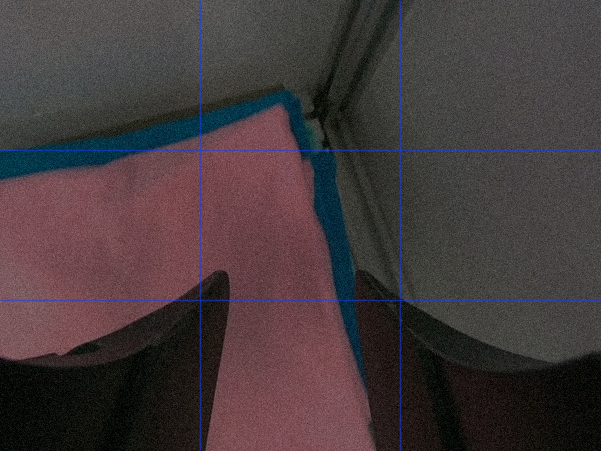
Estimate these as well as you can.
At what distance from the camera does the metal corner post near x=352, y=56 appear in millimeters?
282
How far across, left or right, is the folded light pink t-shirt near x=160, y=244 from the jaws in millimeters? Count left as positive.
82
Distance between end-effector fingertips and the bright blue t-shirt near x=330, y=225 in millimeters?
101
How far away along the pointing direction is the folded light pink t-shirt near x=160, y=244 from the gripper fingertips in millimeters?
56
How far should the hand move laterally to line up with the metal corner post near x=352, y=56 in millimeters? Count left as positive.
-45
